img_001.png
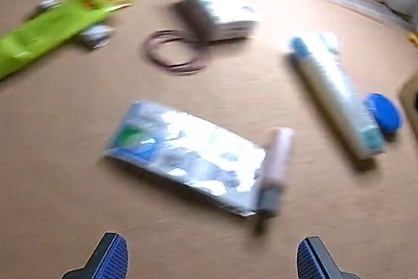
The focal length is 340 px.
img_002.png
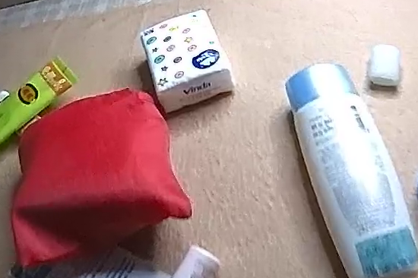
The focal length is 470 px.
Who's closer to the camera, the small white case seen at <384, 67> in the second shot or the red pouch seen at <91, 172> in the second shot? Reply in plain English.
It's the red pouch.

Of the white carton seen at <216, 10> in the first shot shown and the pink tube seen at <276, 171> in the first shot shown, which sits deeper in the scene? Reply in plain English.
My answer is the white carton.

